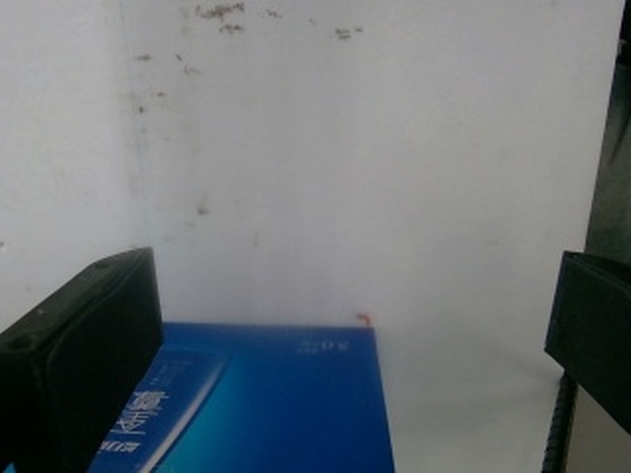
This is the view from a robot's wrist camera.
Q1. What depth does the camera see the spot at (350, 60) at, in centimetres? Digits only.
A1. 26.3

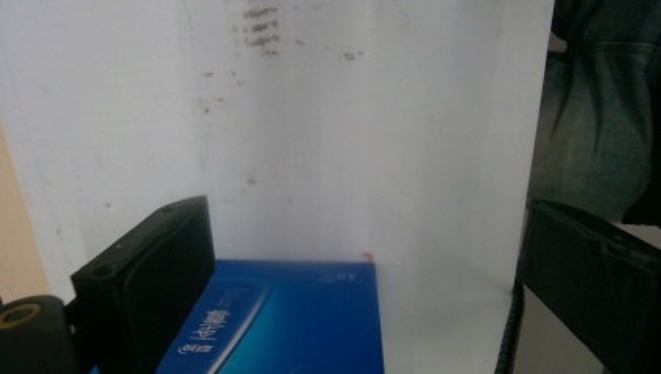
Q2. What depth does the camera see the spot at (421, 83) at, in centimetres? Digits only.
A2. 29.1

